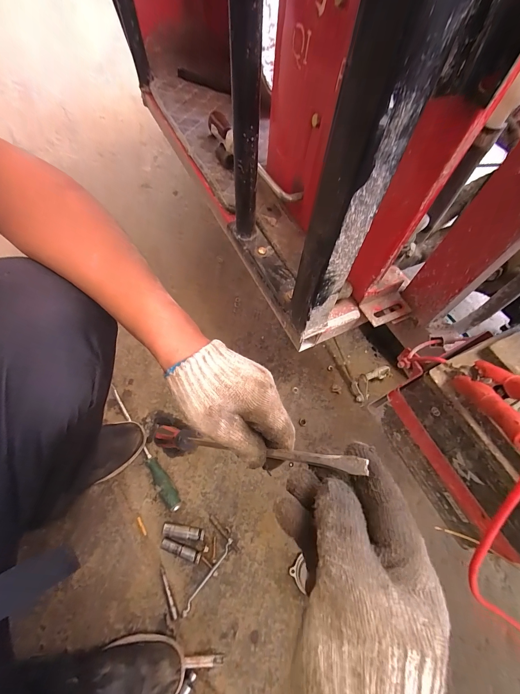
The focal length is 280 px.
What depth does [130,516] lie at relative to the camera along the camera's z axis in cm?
51.9

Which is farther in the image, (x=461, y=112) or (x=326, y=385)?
(x=326, y=385)

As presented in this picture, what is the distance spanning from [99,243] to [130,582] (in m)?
0.558

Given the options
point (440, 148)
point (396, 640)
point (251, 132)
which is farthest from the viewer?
point (251, 132)

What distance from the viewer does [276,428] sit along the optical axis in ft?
0.801

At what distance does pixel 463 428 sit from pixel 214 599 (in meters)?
0.522

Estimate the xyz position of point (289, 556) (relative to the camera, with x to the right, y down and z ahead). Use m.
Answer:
(0.056, 0.399, 0.519)

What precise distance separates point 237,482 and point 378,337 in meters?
0.498

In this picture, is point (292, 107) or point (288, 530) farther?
point (292, 107)

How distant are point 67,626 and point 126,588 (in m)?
0.100

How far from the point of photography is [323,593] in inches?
5.84

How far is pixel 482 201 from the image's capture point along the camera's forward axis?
30.0cm

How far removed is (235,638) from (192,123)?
3.266 ft

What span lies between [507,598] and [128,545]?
2.336 ft

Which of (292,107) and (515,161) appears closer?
(515,161)

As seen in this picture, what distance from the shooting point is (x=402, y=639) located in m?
0.132

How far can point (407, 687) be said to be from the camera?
0.122 meters

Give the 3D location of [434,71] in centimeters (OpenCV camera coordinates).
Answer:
(9.7, -15.3, 16.5)

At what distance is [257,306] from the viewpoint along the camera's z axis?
768 millimetres

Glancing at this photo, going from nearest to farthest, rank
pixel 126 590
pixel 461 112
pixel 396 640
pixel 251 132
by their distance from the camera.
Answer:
pixel 396 640, pixel 461 112, pixel 251 132, pixel 126 590

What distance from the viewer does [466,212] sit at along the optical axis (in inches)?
12.52

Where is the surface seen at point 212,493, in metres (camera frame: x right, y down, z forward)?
(-0.098, 0.304, 0.563)

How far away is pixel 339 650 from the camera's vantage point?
0.129m
